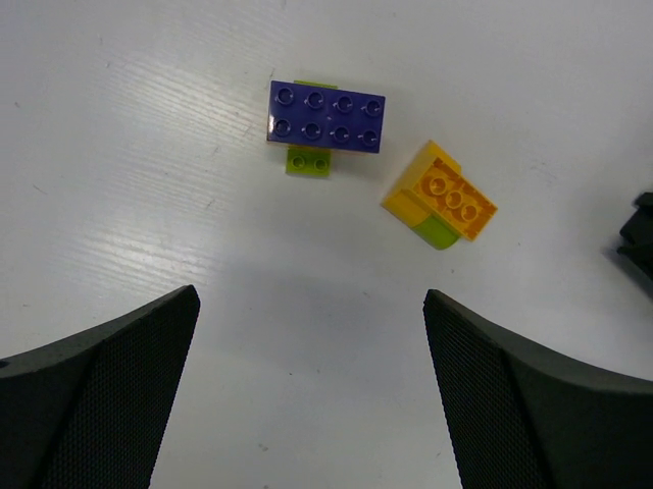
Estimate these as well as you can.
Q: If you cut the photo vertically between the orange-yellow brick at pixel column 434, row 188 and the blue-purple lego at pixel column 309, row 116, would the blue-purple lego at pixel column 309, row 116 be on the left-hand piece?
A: Yes.
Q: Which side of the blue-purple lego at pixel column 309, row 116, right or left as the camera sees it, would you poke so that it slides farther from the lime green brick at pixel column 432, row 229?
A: Right.
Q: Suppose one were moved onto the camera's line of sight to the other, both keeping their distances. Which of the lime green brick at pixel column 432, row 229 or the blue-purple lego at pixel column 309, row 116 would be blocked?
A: The lime green brick.
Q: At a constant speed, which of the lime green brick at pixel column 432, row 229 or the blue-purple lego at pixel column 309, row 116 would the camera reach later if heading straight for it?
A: The lime green brick.
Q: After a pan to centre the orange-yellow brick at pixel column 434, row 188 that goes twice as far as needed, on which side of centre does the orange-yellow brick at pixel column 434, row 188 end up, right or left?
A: Left.
